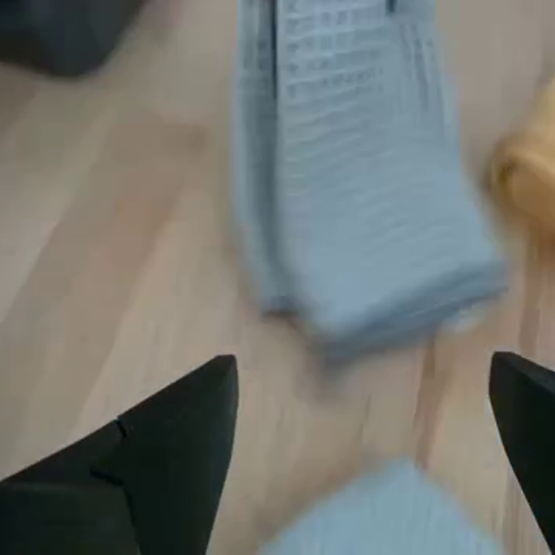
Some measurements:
The pale grey cloth at pixel (370,252) — how far ahead of the fingertips along the approach axis, in cm? Number only.
12.7
Which way should I jog the tool to line it up with the pale grey cloth at pixel (370,252), left or right?
right
